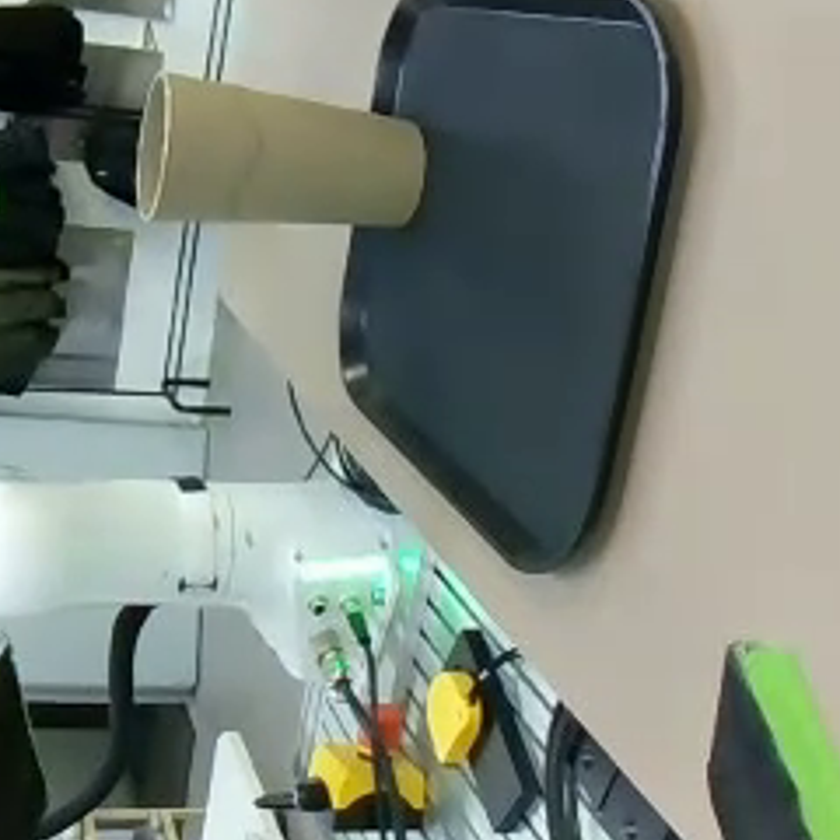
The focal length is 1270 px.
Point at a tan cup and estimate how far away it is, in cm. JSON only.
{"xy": [232, 152], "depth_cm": 68.4}
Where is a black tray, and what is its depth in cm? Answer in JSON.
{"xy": [488, 323], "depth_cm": 65.0}
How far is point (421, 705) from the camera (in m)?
1.010
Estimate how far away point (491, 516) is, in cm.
61.0
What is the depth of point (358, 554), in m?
1.071
